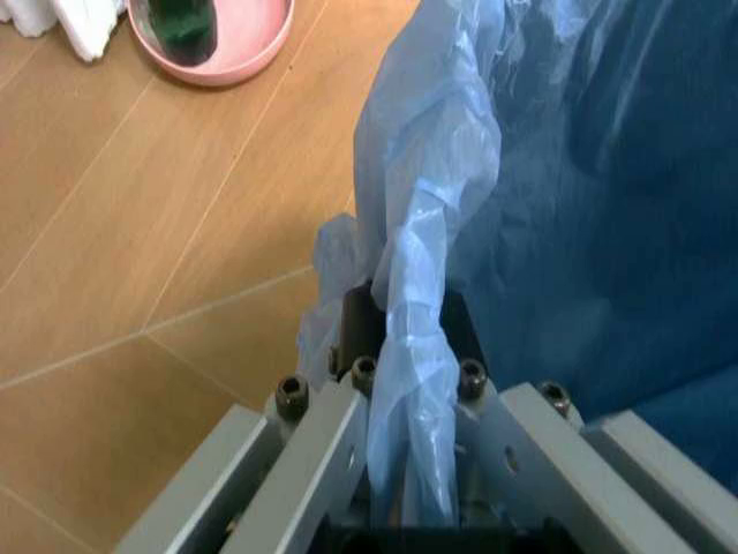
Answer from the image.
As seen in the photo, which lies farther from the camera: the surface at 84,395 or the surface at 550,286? surface at 84,395
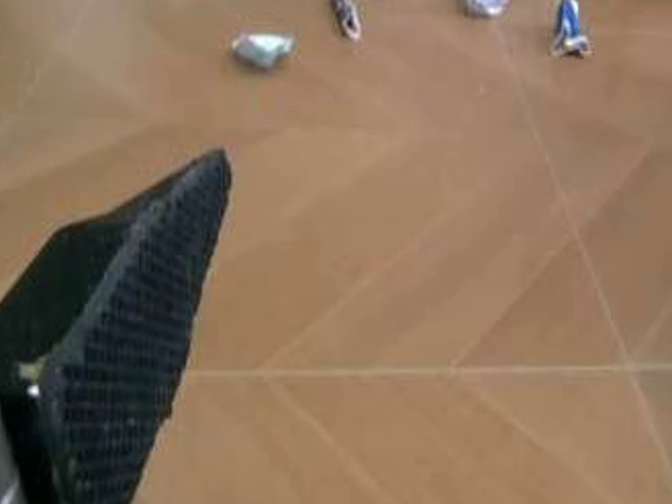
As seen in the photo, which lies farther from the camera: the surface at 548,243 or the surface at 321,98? surface at 321,98
